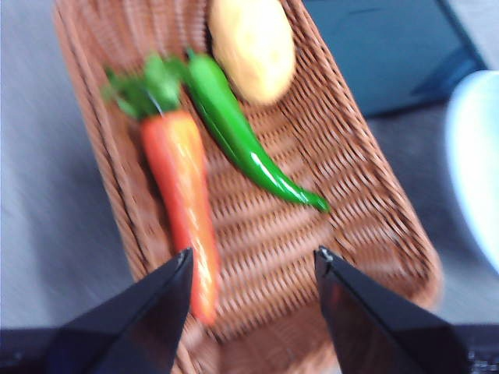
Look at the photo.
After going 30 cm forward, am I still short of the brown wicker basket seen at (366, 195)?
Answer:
no
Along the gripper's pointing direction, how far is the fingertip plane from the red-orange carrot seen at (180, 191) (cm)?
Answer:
11.8 cm
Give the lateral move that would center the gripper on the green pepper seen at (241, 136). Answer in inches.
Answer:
0.5 in left
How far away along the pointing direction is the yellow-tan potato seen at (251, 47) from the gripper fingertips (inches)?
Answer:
7.3 in
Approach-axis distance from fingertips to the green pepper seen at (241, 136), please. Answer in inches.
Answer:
6.4 in
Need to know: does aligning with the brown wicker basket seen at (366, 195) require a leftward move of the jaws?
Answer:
no
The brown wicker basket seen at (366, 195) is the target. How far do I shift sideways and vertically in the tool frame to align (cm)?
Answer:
8.6 cm right; 3.3 cm down
